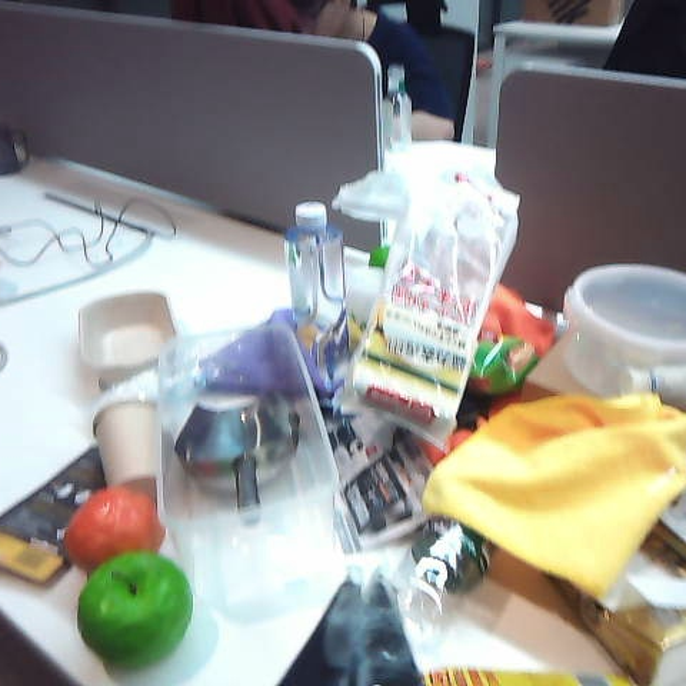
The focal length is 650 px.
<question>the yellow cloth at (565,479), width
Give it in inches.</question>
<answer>6.7 inches</answer>
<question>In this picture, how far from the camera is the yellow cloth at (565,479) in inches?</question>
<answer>21.3 inches</answer>
